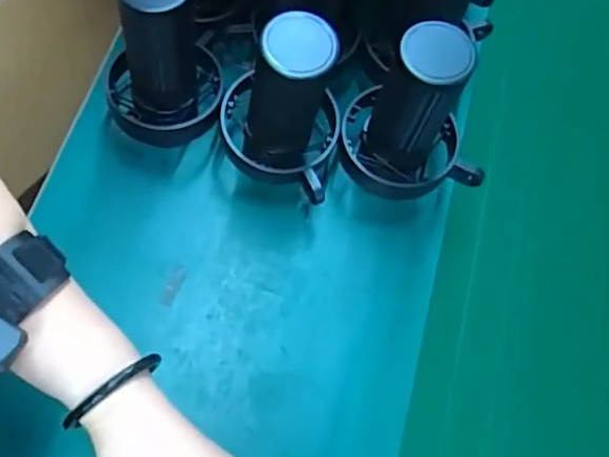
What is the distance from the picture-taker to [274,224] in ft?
1.832

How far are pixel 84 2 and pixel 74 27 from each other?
0.035 m

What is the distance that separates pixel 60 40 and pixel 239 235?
353mm

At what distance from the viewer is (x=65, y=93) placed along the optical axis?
0.744 m

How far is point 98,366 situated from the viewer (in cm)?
32.0

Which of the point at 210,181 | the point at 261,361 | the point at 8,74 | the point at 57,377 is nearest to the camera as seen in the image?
the point at 57,377

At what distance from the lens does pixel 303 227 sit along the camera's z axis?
562 mm

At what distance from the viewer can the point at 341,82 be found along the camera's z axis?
0.592 meters

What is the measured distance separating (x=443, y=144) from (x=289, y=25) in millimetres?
186

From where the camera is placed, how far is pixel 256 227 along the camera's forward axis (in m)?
0.555

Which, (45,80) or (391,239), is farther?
(45,80)

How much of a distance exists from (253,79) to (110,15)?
0.245 m

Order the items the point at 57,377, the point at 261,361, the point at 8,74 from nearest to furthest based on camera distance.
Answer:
the point at 57,377, the point at 261,361, the point at 8,74

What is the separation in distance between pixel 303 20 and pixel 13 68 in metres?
0.454

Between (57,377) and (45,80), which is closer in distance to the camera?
(57,377)

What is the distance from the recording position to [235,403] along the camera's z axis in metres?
0.492

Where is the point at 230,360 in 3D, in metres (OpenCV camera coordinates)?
(-0.060, 0.106, 0.503)

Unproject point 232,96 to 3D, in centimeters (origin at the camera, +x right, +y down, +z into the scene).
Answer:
(-6.2, -11.2, 53.4)

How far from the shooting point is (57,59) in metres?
0.720

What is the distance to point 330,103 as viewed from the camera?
1.743 feet

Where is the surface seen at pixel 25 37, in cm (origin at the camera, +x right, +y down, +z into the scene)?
(-32.2, -22.2, 70.4)

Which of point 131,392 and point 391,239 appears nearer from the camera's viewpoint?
point 131,392

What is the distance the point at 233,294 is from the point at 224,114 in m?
0.151
